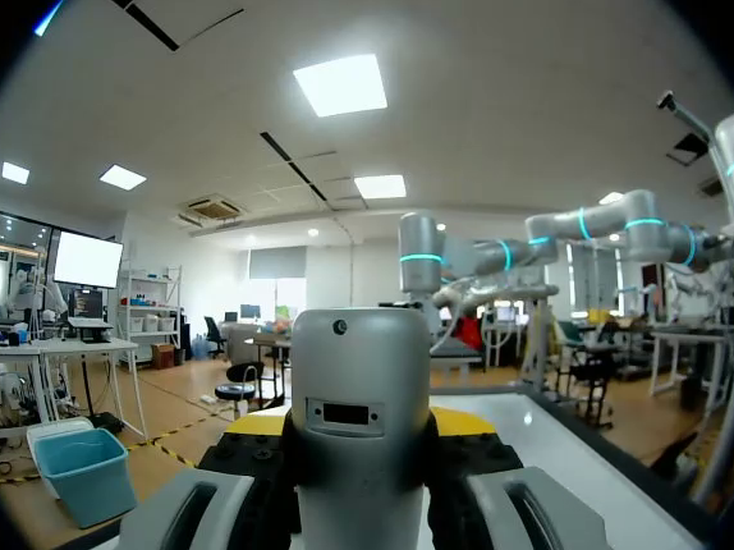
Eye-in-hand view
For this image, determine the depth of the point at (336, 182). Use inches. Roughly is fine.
Around 131 in

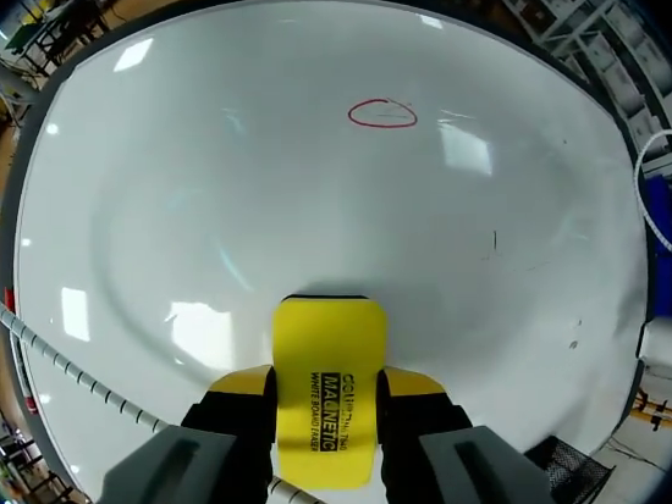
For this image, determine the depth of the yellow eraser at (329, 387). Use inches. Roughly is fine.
Around 4 in

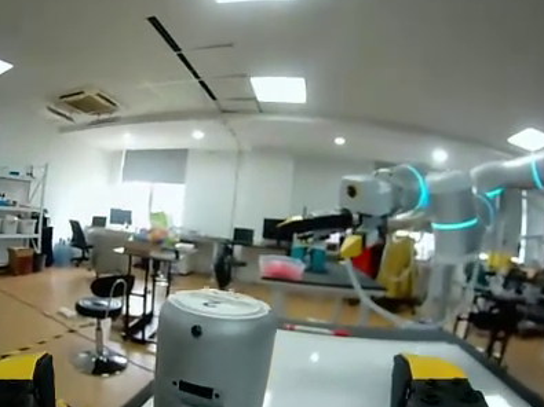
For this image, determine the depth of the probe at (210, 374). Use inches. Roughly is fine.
Around 3 in

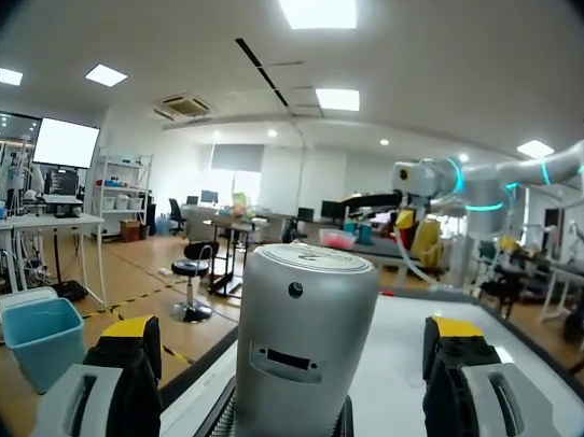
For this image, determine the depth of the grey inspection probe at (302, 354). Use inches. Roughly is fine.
Around 2 in

